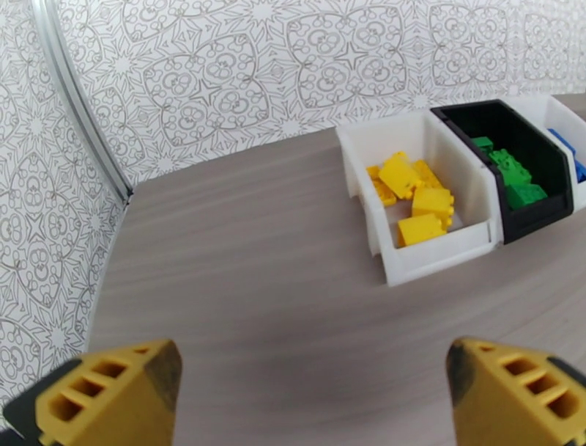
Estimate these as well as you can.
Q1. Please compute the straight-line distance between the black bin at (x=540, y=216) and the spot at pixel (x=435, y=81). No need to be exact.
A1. My estimate is 35 centimetres.

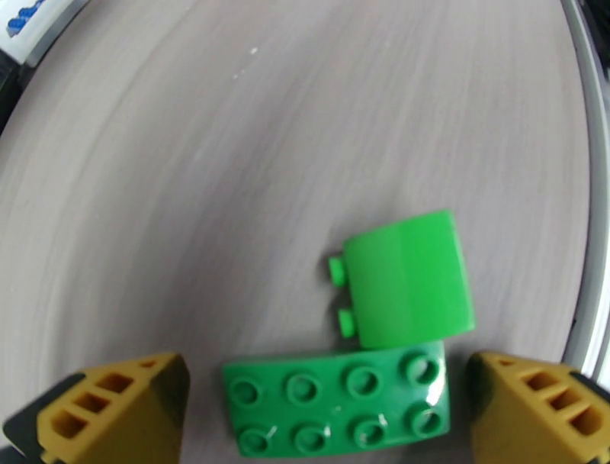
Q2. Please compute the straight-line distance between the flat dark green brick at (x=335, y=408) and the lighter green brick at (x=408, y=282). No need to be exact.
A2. My estimate is 4 centimetres.

